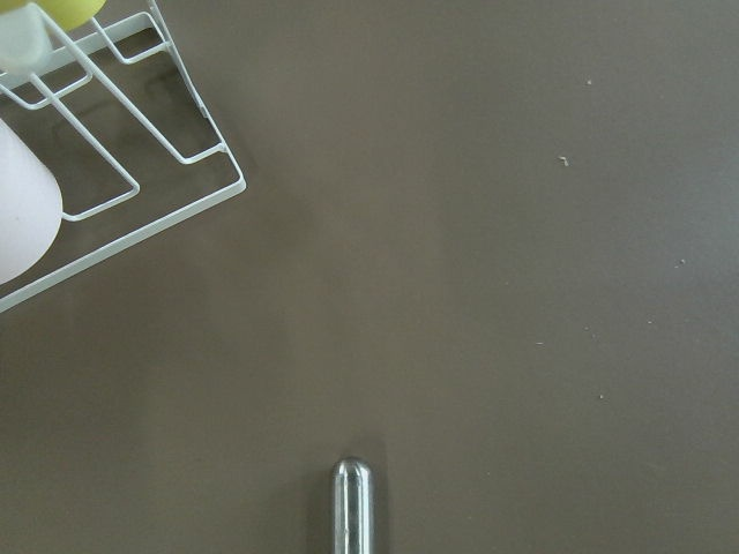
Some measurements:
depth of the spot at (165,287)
32.0 centimeters
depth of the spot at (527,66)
37.0 centimeters
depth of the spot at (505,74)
36.8 centimeters
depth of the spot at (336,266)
33.2 centimeters
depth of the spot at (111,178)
32.9 centimeters
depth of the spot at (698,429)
33.2 centimeters
